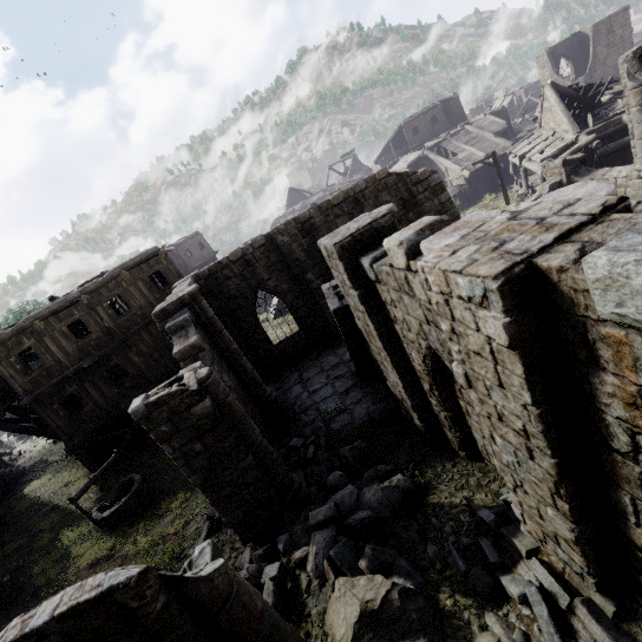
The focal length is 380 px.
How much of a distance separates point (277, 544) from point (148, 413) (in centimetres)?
382

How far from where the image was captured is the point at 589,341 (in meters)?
2.85

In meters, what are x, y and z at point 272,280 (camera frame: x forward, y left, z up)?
(17.55, 2.26, 1.83)

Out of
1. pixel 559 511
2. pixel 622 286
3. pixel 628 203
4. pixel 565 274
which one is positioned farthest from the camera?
pixel 559 511

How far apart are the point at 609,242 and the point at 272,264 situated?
15.6 m

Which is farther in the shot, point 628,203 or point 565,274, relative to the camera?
point 628,203

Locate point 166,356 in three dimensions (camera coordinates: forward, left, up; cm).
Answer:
(2014, 828, -198)

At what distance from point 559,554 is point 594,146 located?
973 inches

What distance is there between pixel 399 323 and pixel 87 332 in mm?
27899

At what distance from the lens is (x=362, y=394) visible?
1340cm

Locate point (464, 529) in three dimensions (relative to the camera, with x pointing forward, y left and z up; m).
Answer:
(6.60, -2.57, -3.75)

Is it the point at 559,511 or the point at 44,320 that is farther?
the point at 44,320

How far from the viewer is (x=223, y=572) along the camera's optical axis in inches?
146

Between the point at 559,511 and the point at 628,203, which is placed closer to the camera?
the point at 628,203

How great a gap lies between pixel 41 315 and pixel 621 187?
26944 millimetres

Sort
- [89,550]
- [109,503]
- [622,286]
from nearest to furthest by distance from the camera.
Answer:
[622,286], [89,550], [109,503]

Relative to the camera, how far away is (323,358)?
1751cm

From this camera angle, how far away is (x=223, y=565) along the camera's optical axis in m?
3.77

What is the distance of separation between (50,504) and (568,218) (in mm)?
23007

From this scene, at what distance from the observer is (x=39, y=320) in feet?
56.6

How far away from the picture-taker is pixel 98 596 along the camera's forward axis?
2.83 metres

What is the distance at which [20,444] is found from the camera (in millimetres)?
34309

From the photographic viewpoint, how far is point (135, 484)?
1376cm
